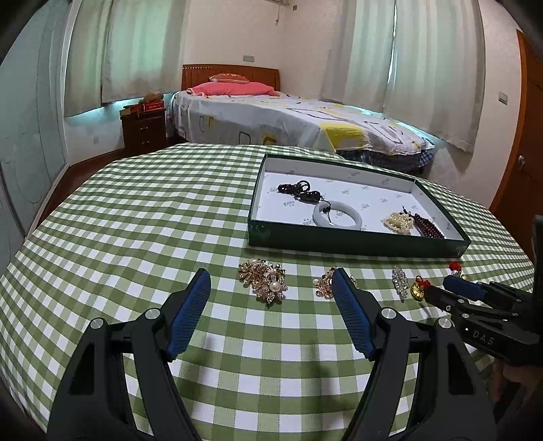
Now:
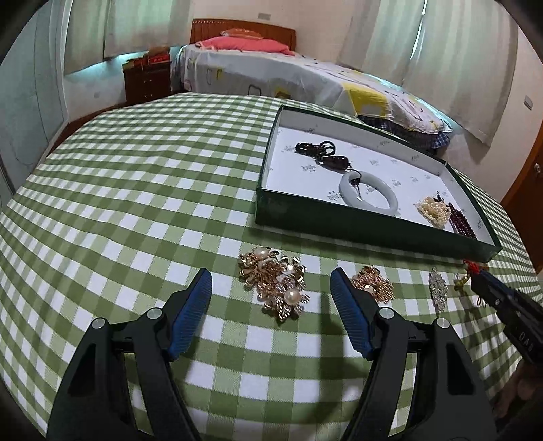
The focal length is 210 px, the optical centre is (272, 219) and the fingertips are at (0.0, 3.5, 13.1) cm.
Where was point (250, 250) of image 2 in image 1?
[246, 261]
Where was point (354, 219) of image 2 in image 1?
[324, 236]
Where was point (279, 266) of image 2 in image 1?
[265, 268]
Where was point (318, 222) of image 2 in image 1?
[295, 240]
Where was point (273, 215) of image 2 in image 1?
[261, 238]
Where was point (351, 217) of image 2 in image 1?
[321, 234]
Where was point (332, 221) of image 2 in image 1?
[306, 239]
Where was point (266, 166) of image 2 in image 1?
[255, 205]
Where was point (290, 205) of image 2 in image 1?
[273, 229]
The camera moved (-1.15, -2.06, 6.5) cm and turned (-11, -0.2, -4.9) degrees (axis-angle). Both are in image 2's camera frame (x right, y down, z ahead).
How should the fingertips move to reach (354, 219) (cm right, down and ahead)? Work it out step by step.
Match in image 1: (324, 236)
Lens distortion: too large to triangulate
Depth ≈ 14.3 cm
Right of the camera ≈ 5.9 cm
Down from the camera ≈ 0.1 cm
From the fingertips = (right, down, depth) - fingertips = (5.9, 0.1, 14.3) - (0.0, 3.5, 13.1) = (5.9, -3.4, 1.2) cm
Between the fingers? no
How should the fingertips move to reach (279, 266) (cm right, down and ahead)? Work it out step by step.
Match in image 1: (265, 268)
Lens distortion: small
Corrected for the turn = (265, 268) rotated by (11, 0.2, 4.9) degrees = (264, 226)
Shift in y = 226 - 266 = -40 px
Pixels from centre = 226 - 219 = 7 px
Depth = (focal length × move down - pixels from centre × move ahead) / shift = (210 × (-2.06) - 7 × 6.5) / (-40) = (-432.6 - 45.5) / (-40) = -478.1 / (-40) = 12.0 cm
Right of the camera = (x - centre x) × depth / focal length = (279 - 272) × 12.0 / 210 = 0.4 cm
Down from the camera = (y - centre y) × depth / focal length = (266 - 219) × 12.0 / 210 = 2.7 cm
From the fingertips = (right, down, depth) - fingertips = (0.4, 2.7, 12.0) - (0.0, 3.5, 13.1) = (0.4, -0.8, -1.1) cm
Between the fingers? yes
